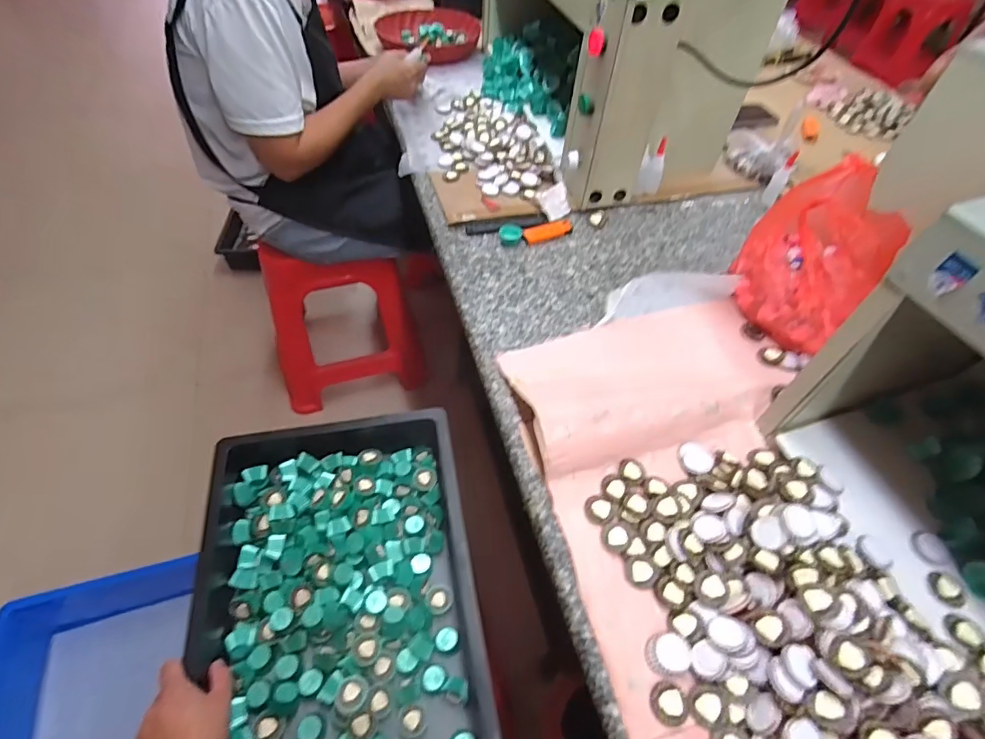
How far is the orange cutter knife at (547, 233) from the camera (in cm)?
72.9
